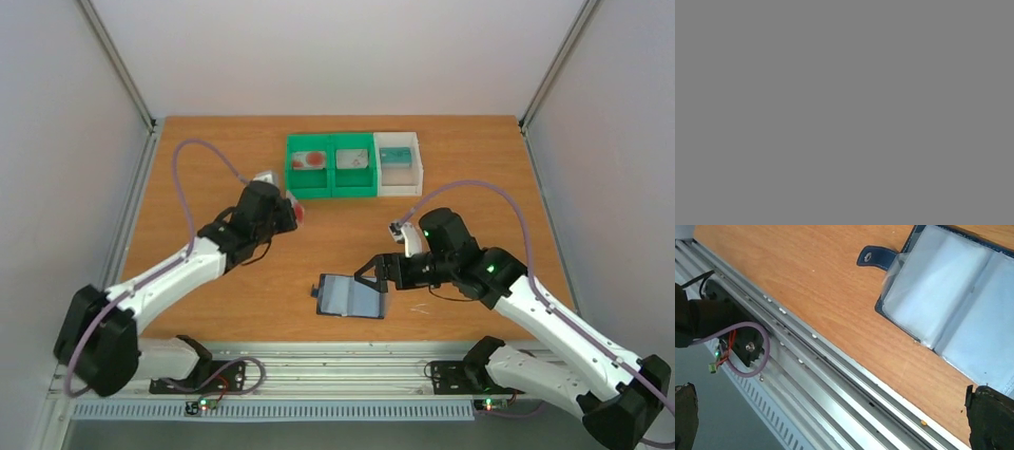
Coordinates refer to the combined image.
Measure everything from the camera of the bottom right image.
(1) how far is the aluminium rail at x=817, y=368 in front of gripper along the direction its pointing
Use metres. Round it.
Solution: About 0.22 m.
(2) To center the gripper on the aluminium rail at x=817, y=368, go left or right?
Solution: Left.
